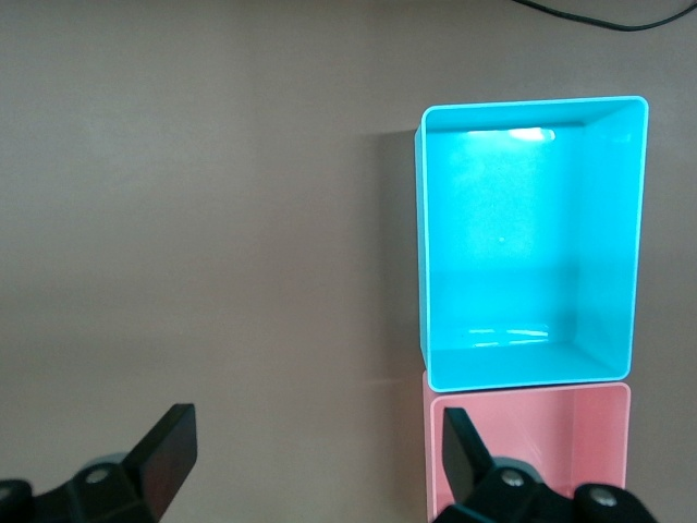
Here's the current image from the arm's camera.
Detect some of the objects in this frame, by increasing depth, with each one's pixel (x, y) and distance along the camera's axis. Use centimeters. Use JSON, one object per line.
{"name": "blue plastic bin", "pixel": [528, 213], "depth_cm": 55.5}
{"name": "pink plastic bin", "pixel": [573, 436], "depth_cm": 61.2}

